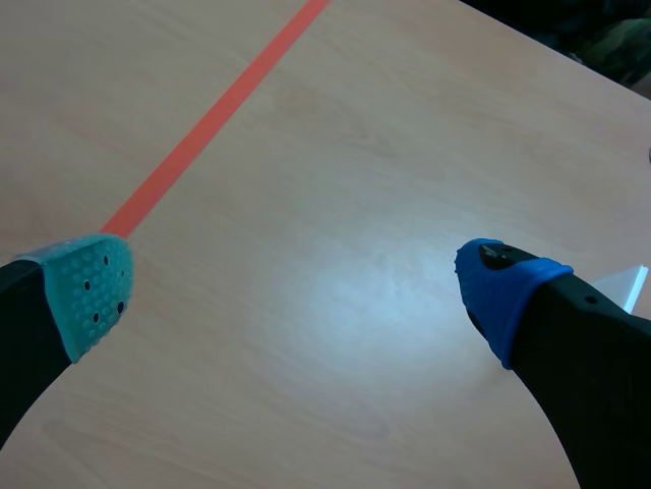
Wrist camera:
Checking: how far is pixel (203,132) from my camera right now? Report lengths in mm. No need to be exact.
Around 359mm.
How far is pixel (510,204) from me, looking through this camera? Report lengths in mm. No need to be exact.
Around 397mm.
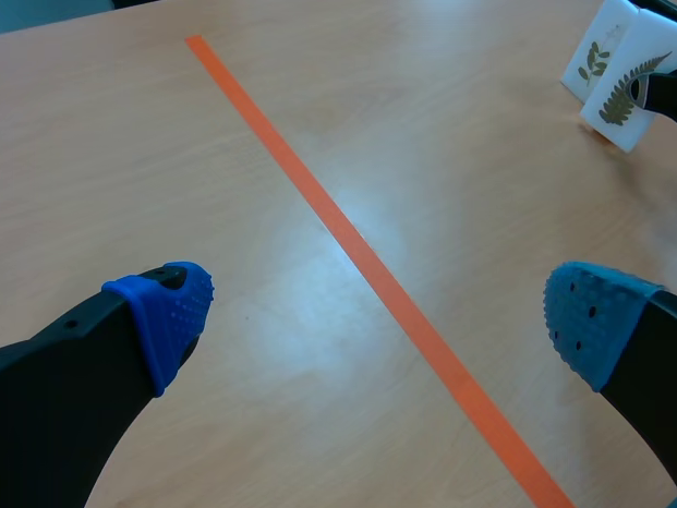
Checking: how far is pixel (372,128) from my camera right now? Report lengths in mm. No need to be exact.
Around 399mm.
How far is pixel (472,270) from me, looking through this camera? Report lengths in mm. No need to be exact.
Around 323mm.
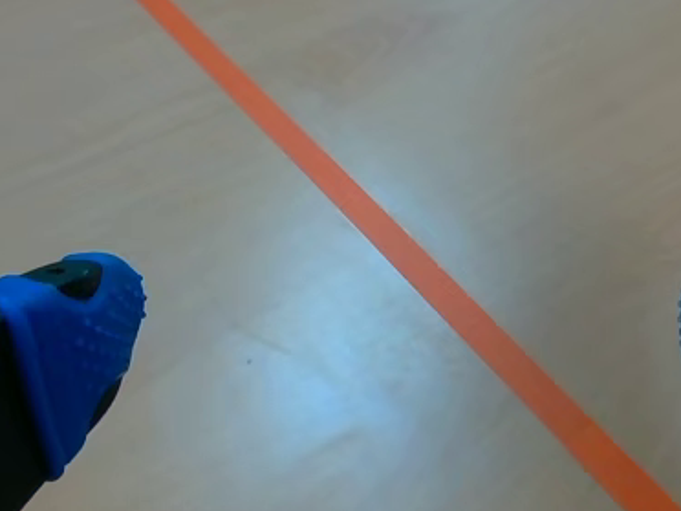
Checking: how far is pixel (147,48) from my camera right now? Report lengths in mm. No need to be exact.
Around 459mm.
How far is pixel (178,418) from me, looking through this camera? Report lengths in mm. No need to be exact.
Around 315mm.
